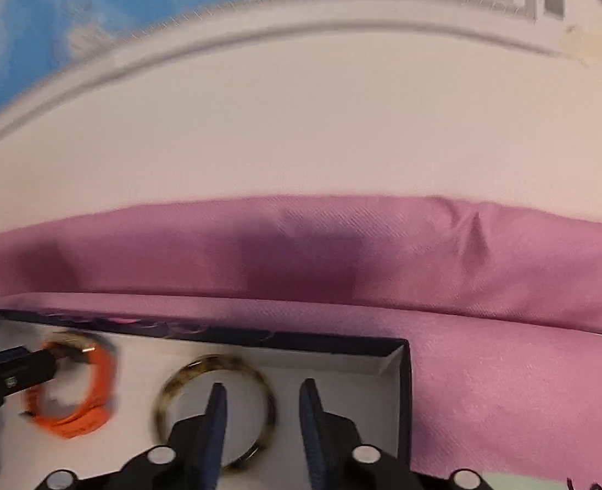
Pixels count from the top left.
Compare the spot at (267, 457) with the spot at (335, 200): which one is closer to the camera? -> the spot at (267, 457)
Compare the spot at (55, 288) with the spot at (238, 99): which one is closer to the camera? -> the spot at (238, 99)
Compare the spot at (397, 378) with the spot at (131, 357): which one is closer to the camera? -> the spot at (397, 378)
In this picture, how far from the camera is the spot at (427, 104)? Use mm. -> about 149mm
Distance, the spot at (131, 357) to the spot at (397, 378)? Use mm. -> about 141mm
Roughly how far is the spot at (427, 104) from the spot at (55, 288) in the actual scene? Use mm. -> about 321mm
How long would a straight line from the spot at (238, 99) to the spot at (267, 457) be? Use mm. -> about 172mm
